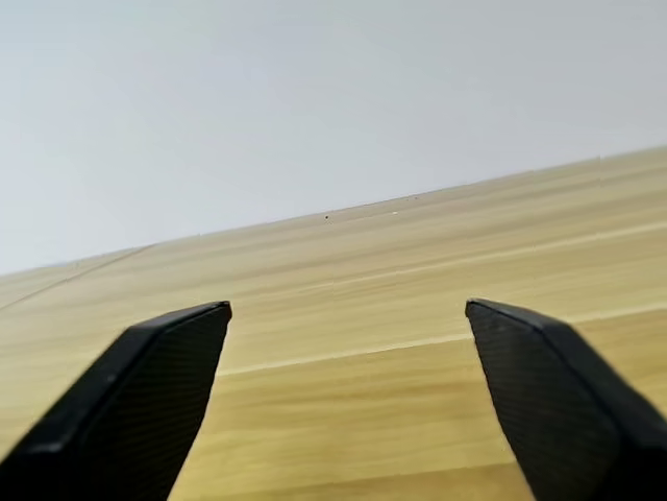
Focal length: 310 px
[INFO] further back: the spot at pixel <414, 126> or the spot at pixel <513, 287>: the spot at pixel <414, 126>
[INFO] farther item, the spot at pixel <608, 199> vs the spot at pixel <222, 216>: the spot at pixel <222, 216>
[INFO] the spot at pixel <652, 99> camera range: 19 inches
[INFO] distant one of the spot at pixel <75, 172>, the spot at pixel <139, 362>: the spot at pixel <75, 172>
